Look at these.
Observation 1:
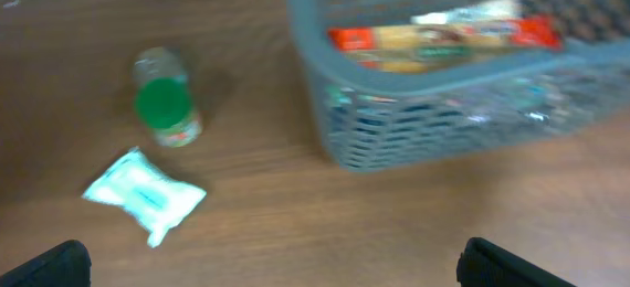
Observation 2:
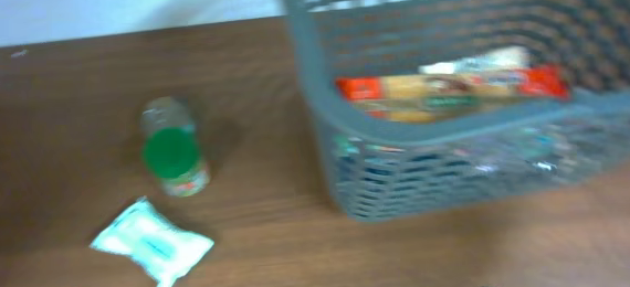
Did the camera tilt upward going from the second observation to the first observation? No.
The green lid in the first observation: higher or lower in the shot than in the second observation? Higher.
